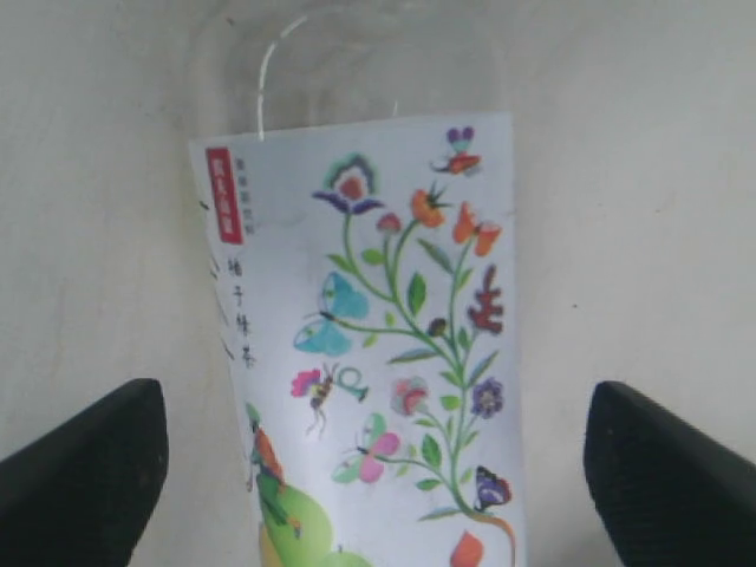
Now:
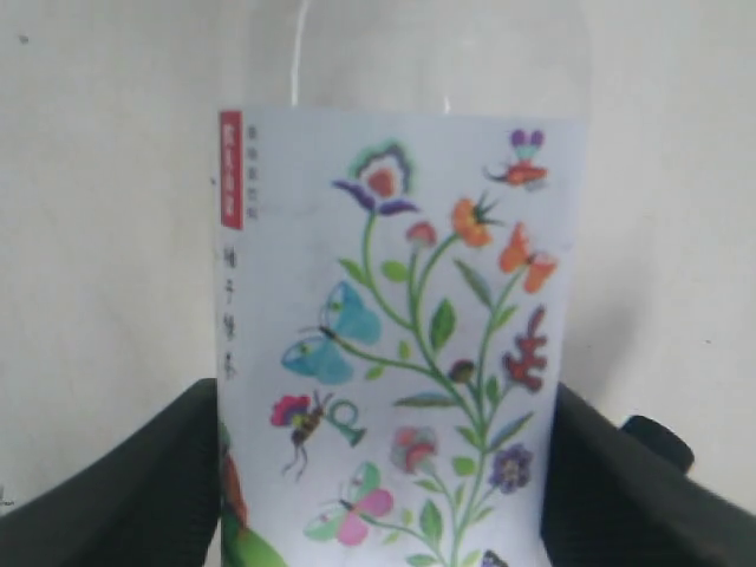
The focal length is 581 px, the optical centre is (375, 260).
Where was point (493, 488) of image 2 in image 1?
moved
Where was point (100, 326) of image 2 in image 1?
[185, 346]
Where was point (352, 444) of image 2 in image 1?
moved
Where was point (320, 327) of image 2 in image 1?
moved
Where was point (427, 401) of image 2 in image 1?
moved
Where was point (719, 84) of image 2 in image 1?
out of view
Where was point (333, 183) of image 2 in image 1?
moved
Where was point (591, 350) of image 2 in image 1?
hidden
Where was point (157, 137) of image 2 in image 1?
hidden
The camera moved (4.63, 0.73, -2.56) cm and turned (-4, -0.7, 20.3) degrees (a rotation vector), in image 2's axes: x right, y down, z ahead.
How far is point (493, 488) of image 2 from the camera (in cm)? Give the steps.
In image 1: it moved, so can't triangulate
Estimated depth ~ 8.8 cm
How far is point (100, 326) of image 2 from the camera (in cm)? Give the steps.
In image 1: (185, 346)
Lens distortion: small
Corrected for the turn = (185, 346) rotated by (4, 0.7, -20.3) degrees = (229, 364)
Parallax in x = 229 - 100 = 129 px
Pixels from centre = 229 - 375 = -146 px
Depth = (focal length * move right - pixels from centre * move ahead) / parallax = (581 * 4.63 - (-146) * (-2.56)) / 129 = (2690.03 - 373.76) / 129 = 2316.27 / 129 = 18.0 cm
